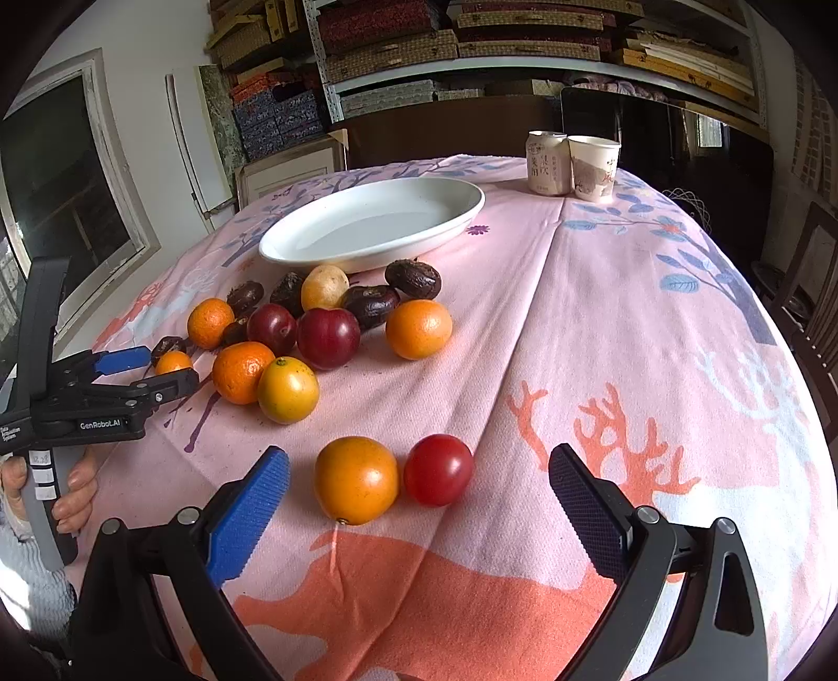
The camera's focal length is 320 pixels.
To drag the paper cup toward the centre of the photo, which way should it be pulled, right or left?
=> left
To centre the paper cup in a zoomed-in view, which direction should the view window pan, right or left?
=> right
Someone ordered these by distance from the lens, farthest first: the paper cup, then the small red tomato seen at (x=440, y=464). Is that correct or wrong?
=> correct
